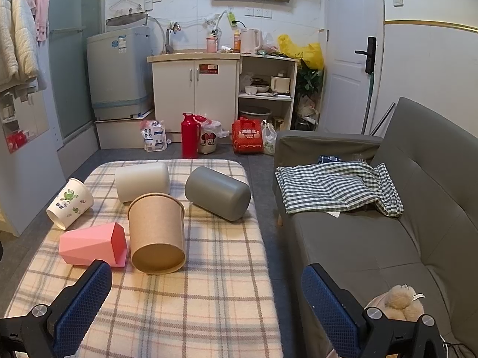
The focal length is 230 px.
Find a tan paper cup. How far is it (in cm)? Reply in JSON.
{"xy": [155, 214], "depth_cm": 29.9}
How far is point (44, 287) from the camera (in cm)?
26.8
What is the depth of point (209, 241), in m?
0.365
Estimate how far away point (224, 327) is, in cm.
24.5
